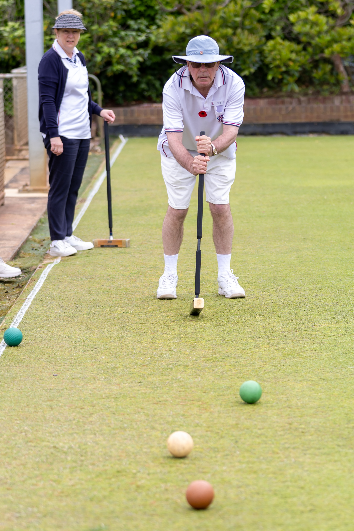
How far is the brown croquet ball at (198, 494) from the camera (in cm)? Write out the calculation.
Opposite edges: (200, 480), (200, 509)
Actual size: about 9.1 cm
Size in the image = 509 - 480 = 29 px
Focal length: about 1270 px
Depth = focal length * actual size / size in the image = 1270 * 9.1 / 29 = 398.5 cm
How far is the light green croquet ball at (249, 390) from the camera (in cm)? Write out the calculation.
Opposite edges: (250, 380), (250, 403)
Actual size: about 9.7 cm
Size in the image = 403 - 380 = 23 px
Depth = focal length * actual size / size in the image = 1270 * 9.7 / 23 = 535.6 cm
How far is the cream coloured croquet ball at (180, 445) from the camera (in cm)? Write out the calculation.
Opposite edges: (167, 444), (193, 444)
Actual size: about 9.6 cm
Size in the image = 193 - 167 = 26 px
Depth = focal length * actual size / size in the image = 1270 * 9.6 / 26 = 468.9 cm
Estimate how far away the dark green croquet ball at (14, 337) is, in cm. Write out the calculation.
Opposite edges: (3, 336), (22, 336)
Actual size: about 10.3 cm
Size in the image = 22 - 3 = 19 px
Depth = focal length * actual size / size in the image = 1270 * 10.3 / 19 = 688.5 cm
